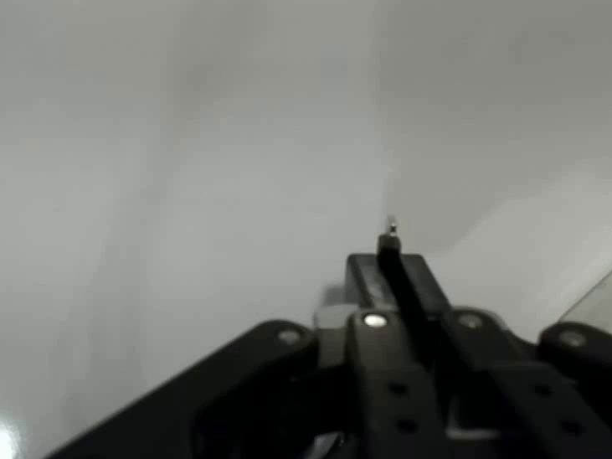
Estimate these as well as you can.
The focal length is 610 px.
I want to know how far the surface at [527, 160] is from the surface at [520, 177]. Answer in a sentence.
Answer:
Taking depth into account, the surface at [527, 160] and the surface at [520, 177] are 0.2 inches apart.
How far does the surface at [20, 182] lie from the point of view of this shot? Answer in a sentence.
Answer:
The depth of the surface at [20, 182] is 7.4 inches.
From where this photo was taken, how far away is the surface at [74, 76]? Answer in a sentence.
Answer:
Along the camera's viewing axis, the surface at [74, 76] is 7.2 inches out.
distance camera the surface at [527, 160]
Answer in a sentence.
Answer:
The surface at [527, 160] lies at roughly 7.6 inches from the camera.
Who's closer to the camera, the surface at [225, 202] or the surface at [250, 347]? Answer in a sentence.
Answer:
Looking at the surface at [225, 202] and the surface at [250, 347], the camera sits closer to the surface at [250, 347].
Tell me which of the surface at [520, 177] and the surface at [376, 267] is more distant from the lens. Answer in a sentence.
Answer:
Comparing the surface at [376, 267] and the surface at [520, 177], the more distant object is the surface at [520, 177].
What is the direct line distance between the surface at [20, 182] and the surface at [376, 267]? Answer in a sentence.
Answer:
Measured in 3D, the distance from the surface at [20, 182] to the surface at [376, 267] is 4.5 inches.
